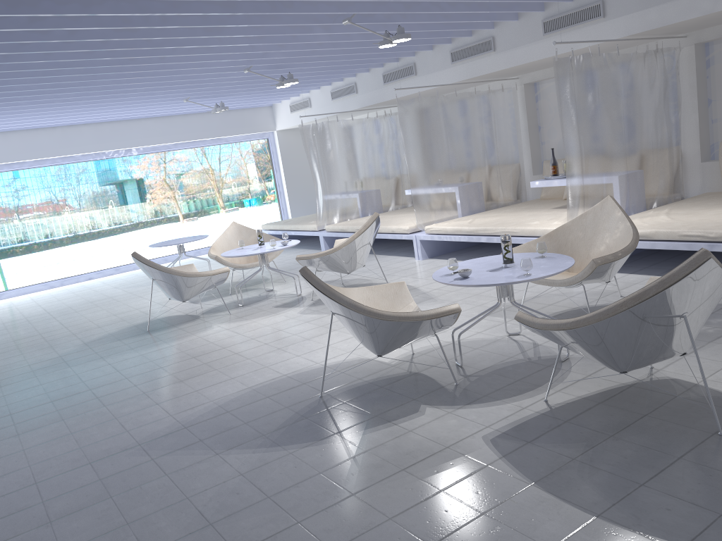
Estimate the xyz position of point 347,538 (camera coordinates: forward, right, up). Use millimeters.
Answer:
(2199, -46, -943)

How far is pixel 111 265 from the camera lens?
11911mm

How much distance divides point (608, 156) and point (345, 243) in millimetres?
2535

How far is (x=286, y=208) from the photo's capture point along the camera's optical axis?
12.1 metres

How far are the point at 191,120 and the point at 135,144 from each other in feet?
3.49

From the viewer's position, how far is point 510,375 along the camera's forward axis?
11.3 ft

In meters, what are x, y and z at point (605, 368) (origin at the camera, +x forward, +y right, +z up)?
(3.33, 1.30, -0.52)

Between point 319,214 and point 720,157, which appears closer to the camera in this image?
point 720,157

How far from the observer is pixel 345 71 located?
8.77 metres

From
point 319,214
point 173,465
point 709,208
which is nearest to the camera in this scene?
point 173,465

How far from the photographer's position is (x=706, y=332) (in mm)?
3625

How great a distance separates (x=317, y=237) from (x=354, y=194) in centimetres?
191

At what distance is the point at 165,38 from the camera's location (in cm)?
500

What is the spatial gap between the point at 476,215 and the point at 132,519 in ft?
18.7

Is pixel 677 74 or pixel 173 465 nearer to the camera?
pixel 173 465

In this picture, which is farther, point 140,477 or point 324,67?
point 324,67

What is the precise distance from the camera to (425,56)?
7975mm

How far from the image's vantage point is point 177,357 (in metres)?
4.84

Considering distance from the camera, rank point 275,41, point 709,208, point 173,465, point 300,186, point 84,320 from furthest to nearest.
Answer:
point 300,186, point 84,320, point 275,41, point 709,208, point 173,465

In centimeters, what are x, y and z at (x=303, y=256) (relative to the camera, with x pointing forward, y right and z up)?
(592, -54, 14)

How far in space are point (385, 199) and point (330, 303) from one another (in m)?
6.56

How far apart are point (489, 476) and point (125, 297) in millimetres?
6552

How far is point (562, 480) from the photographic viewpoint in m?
2.35
